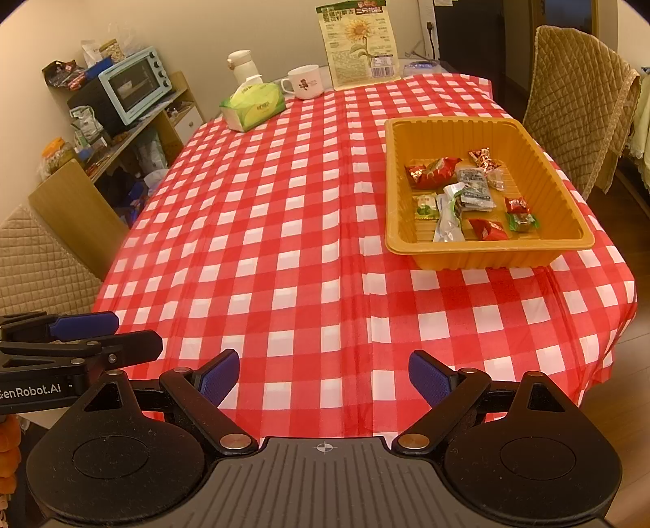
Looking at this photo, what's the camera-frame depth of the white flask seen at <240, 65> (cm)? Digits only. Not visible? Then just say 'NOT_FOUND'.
65.7
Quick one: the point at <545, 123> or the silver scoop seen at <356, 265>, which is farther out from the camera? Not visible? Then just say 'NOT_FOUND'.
NOT_FOUND
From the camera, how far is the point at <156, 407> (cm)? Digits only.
8.0
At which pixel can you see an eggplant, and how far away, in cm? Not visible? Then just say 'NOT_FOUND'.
NOT_FOUND
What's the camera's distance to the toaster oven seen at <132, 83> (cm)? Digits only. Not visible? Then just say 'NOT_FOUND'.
98.9
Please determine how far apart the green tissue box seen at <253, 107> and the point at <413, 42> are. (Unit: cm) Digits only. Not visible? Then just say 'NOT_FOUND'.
102.2
